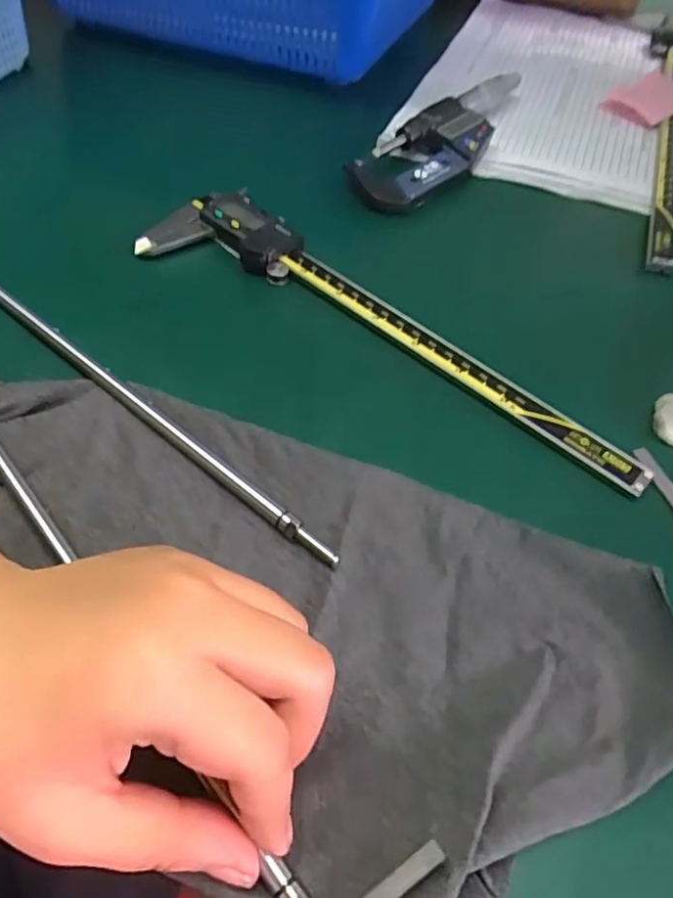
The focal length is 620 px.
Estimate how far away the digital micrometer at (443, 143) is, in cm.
40.9
